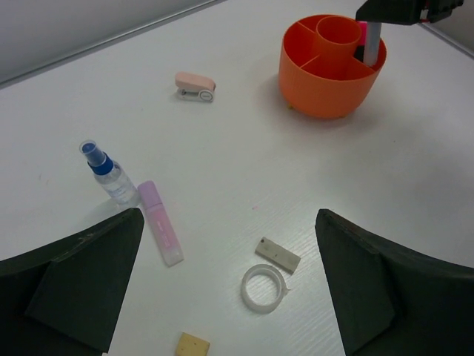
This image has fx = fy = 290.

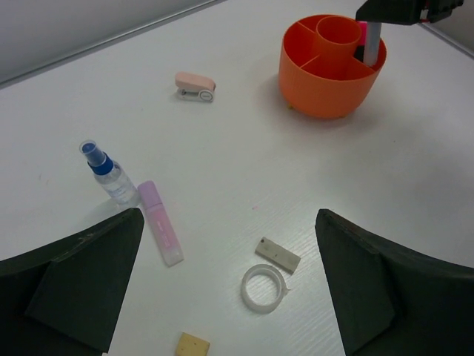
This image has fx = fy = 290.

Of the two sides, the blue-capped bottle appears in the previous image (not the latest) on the left.
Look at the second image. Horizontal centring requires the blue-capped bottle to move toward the right.
